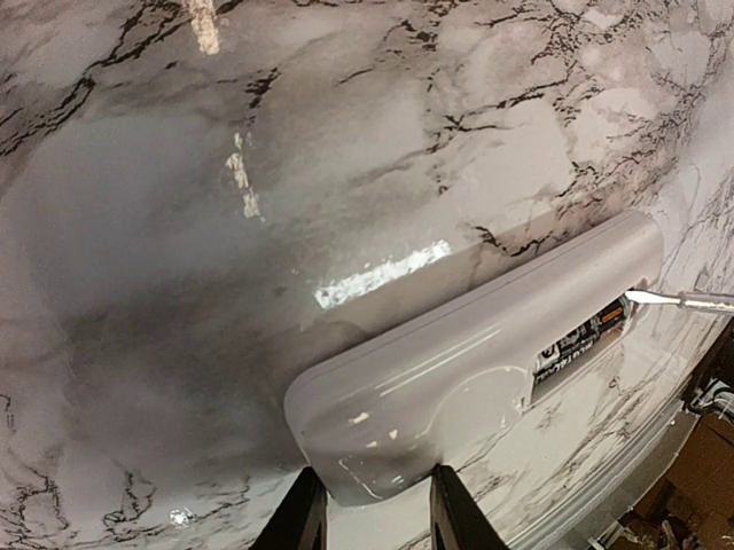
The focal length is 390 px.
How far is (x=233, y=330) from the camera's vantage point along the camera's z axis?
7.5cm

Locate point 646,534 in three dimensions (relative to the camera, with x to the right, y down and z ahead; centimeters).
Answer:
(213.8, 198.0, 207.7)

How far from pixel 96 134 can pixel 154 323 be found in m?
0.04

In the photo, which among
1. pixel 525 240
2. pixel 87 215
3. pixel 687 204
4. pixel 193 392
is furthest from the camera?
pixel 687 204

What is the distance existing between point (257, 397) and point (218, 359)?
0.01 meters

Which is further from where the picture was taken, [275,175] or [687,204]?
[687,204]

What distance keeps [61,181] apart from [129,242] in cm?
1.7

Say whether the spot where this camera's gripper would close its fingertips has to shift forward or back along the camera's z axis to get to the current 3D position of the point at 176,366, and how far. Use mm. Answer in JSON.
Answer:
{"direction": "back", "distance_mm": 22}

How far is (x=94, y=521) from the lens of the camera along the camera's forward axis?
0.247 feet

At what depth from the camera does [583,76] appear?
0.289 ft

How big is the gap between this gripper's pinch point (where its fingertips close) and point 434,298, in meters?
0.05

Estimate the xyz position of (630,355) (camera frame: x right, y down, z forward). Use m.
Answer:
(0.141, 0.040, 0.180)

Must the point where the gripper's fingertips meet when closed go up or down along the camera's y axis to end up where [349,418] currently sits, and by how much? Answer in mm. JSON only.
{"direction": "up", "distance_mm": 26}

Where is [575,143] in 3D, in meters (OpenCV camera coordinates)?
(0.058, -0.040, 0.096)

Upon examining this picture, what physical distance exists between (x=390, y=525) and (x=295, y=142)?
14.3cm

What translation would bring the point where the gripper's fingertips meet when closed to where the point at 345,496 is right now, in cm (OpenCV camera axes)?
(-0.8, -0.1, -0.9)

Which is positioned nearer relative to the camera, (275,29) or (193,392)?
(275,29)

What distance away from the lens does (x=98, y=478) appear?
7.2 cm

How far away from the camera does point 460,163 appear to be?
0.08 m

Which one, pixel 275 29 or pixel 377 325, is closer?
pixel 275 29

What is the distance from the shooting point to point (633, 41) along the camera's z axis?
0.09 m

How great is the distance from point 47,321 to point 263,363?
1.84 inches

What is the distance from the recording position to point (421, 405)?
0.08m

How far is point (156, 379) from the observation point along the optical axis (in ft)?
0.23

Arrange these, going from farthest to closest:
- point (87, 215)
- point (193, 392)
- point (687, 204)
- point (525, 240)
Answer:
1. point (687, 204)
2. point (525, 240)
3. point (193, 392)
4. point (87, 215)

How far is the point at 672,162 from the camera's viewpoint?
5.07 inches

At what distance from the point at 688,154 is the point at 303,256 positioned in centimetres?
18.2
